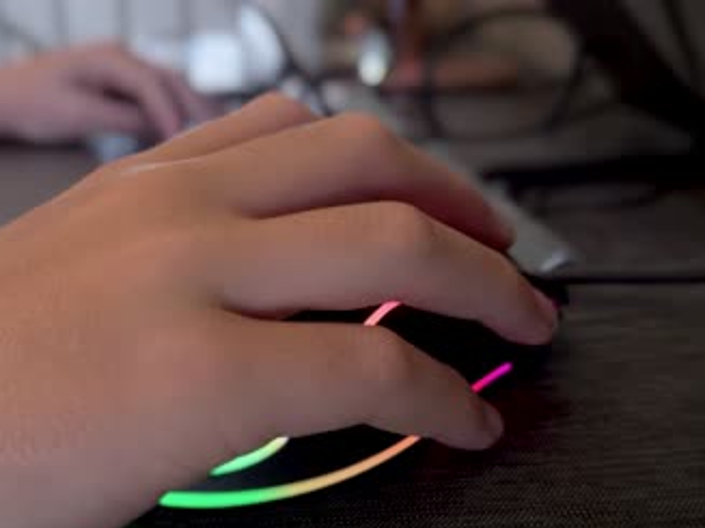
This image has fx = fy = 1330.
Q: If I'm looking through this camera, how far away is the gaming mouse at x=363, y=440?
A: The depth is 32.5 cm.
